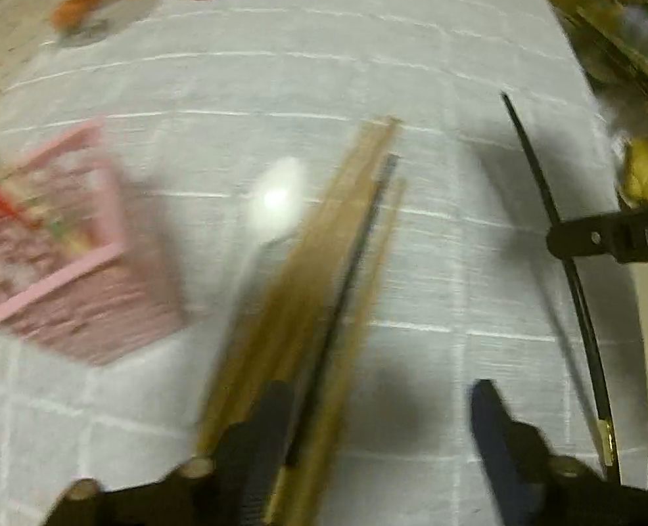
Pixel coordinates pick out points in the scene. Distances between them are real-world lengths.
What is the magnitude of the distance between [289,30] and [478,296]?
0.912 feet

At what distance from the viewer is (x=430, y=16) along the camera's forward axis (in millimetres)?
336

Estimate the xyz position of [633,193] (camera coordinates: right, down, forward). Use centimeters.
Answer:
(43.9, -11.0, 45.1)

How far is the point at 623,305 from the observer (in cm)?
21.9

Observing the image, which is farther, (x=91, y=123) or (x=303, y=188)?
(x=303, y=188)

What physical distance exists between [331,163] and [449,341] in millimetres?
135

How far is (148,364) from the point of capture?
0.208 meters

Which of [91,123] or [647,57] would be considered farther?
[647,57]

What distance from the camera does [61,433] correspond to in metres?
0.189

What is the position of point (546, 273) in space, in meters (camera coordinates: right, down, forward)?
(0.140, 0.005, 0.229)

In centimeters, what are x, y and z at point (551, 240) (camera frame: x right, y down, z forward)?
(11.8, -1.4, 18.8)

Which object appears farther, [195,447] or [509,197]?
[509,197]

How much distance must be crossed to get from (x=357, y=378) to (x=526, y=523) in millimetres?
147

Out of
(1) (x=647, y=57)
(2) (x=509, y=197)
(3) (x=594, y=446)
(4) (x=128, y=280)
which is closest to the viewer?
(4) (x=128, y=280)

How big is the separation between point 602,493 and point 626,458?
193 mm

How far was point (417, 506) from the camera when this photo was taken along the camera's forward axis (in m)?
0.177

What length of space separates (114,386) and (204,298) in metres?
0.075

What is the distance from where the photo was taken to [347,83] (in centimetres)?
29.2

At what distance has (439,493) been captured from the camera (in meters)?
0.179

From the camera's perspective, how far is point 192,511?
0.202ft

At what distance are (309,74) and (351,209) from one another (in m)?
0.130

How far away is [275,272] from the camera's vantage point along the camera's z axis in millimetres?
227

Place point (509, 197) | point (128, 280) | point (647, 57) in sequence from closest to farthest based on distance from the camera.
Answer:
point (128, 280) < point (509, 197) < point (647, 57)
